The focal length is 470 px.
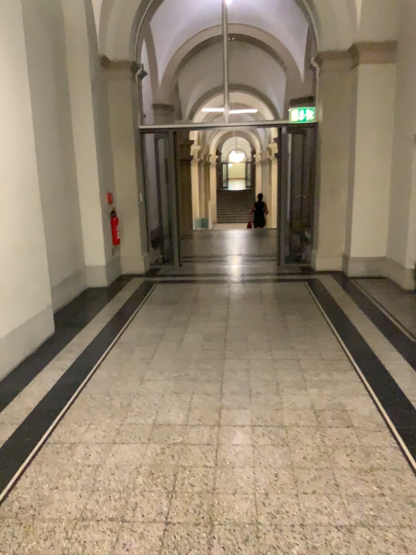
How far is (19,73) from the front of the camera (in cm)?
374

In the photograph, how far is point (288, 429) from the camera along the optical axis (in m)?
2.75

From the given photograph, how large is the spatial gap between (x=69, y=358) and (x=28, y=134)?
188 cm

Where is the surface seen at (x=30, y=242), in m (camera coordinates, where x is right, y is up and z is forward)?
(-1.50, 0.24, 3.97)

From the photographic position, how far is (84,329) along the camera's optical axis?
15.0 feet

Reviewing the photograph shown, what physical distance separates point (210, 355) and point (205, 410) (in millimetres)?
885

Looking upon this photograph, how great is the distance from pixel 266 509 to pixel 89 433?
3.84ft

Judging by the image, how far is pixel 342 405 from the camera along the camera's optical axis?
3.00m

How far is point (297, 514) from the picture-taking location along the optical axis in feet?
6.86

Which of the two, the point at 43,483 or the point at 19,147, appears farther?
the point at 19,147

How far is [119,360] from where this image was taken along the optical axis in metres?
3.82

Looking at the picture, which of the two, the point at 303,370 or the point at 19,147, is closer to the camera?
the point at 303,370

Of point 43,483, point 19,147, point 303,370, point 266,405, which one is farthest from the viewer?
point 19,147

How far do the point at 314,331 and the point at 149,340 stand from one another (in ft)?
4.99

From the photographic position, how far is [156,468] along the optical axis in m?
2.43

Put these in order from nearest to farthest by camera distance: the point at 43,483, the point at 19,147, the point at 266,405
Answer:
the point at 43,483, the point at 266,405, the point at 19,147

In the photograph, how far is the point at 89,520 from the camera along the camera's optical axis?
2084 mm

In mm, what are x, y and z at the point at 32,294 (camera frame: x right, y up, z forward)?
(-1505, -202, 4016)

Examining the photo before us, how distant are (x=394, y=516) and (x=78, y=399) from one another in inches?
81.0

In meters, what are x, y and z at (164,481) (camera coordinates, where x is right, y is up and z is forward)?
(-0.21, -1.05, 2.32)

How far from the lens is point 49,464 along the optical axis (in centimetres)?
249

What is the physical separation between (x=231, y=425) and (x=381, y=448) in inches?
33.4
